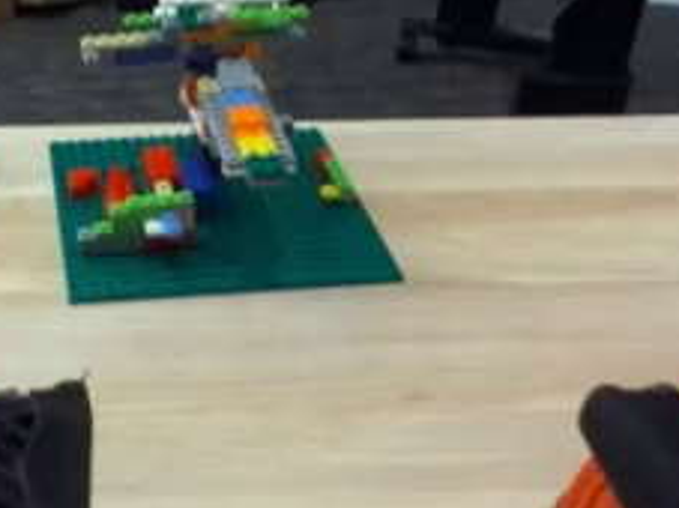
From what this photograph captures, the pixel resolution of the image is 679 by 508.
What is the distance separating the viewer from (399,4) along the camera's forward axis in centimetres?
341.0

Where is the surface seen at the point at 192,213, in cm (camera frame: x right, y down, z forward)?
(-7.0, -2.0, 52.4)

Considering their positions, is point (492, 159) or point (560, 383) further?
point (492, 159)

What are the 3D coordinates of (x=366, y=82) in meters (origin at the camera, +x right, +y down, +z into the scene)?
(0.058, -0.441, 2.936)

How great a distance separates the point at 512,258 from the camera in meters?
0.570

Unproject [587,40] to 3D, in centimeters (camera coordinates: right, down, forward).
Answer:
(32.3, -28.6, 161.3)

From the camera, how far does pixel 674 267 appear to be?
22.71 inches

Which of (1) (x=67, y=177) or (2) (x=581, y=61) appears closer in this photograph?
(1) (x=67, y=177)

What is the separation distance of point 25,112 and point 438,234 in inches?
89.40

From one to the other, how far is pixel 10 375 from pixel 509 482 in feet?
0.673

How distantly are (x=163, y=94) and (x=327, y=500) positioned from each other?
249.9 cm

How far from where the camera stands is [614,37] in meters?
1.612

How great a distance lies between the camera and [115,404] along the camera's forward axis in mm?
440

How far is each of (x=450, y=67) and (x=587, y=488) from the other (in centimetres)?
274.8

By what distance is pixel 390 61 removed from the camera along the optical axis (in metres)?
3.059

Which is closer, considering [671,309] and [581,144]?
[671,309]

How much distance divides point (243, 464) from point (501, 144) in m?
0.319

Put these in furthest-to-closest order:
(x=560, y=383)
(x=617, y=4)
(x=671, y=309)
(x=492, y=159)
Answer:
1. (x=617, y=4)
2. (x=492, y=159)
3. (x=671, y=309)
4. (x=560, y=383)

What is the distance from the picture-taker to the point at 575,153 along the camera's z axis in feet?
2.206

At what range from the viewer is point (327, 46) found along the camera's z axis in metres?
3.112

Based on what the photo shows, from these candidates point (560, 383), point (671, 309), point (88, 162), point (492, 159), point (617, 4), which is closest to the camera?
point (560, 383)

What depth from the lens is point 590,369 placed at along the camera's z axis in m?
0.500

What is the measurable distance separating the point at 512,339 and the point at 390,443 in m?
0.095
